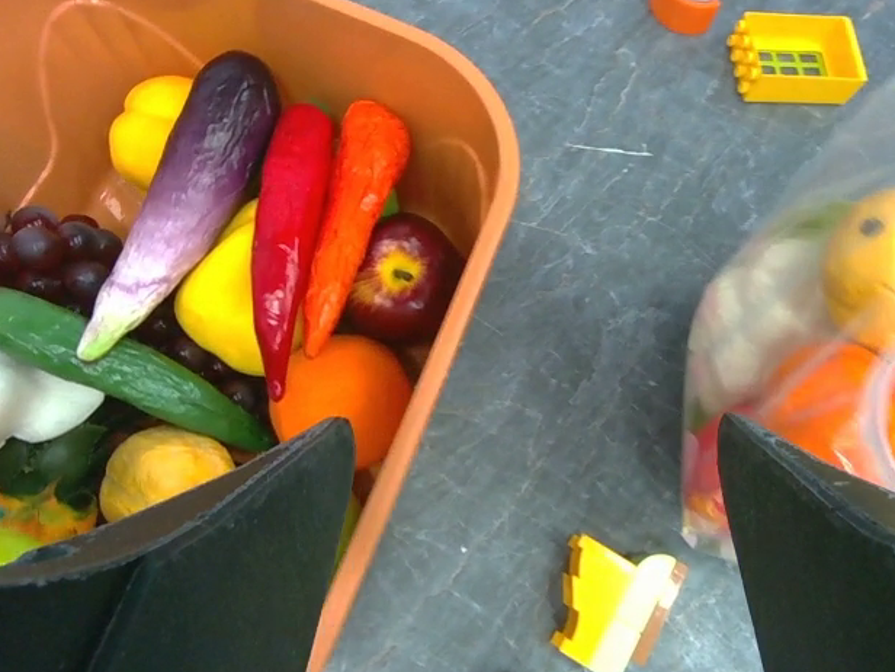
Once the picture is rotated 180 degrees, which would have the larger top-origin y pixel value, the yellow pepper at pixel (140, 130) or the long green plastic cucumber? Format: JSON
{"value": "the yellow pepper"}

Going to the long green plastic cucumber and then back again, does the gripper move rightward first, in the camera's view? Format: JSON
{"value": "no"}

If this photo were mirrored horizontally, on which side of the long green plastic cucumber would the gripper appear, right or left? Format: JSON
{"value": "left"}

Picture a shutter sliding up over the image from the bottom. Which gets covered first: the long green plastic cucumber or the yellow pepper at pixel (140, 130)? Format: JSON
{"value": "the long green plastic cucumber"}

